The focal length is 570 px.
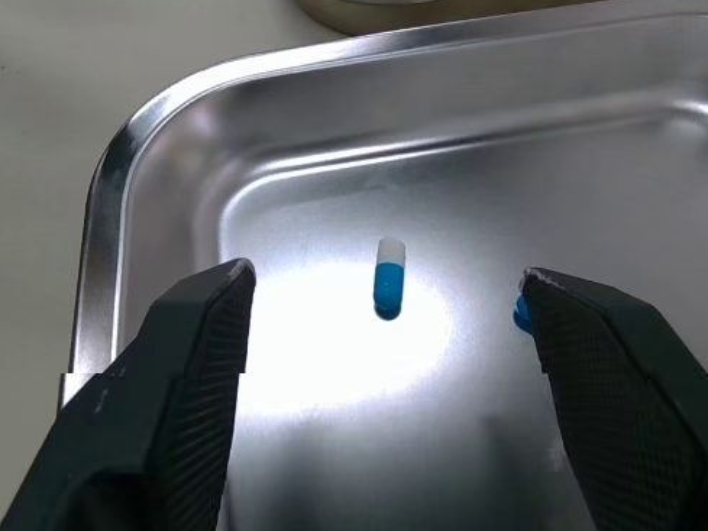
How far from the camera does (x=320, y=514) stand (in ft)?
0.417

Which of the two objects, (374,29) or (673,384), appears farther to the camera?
(374,29)

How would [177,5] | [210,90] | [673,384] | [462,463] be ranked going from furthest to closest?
[177,5], [210,90], [462,463], [673,384]

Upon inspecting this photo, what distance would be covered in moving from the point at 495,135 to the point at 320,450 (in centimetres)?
10.7

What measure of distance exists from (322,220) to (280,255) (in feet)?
0.053

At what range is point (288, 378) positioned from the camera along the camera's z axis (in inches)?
5.61

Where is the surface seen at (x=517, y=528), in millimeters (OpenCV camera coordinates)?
(35, 57, 124)

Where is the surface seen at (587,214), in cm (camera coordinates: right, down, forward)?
(6.7, -1.5, 16.3)

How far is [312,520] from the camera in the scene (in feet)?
0.415

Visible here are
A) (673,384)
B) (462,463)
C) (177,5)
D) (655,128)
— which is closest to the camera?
(673,384)

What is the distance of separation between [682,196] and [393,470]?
11.5cm

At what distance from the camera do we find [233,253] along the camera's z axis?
0.528 ft

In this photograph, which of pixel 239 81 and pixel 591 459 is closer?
pixel 591 459

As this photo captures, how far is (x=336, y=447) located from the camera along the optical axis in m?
0.134

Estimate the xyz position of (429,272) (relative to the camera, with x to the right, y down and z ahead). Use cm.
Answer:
(2.0, 0.2, 15.5)

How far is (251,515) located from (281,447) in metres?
0.016

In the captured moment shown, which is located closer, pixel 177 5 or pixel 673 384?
pixel 673 384

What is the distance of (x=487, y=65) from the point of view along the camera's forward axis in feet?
0.529

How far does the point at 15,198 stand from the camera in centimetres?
17.9

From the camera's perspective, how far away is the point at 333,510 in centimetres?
12.7

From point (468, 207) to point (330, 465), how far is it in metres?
0.081

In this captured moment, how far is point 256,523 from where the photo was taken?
0.127 meters

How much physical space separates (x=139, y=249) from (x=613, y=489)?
11.5cm
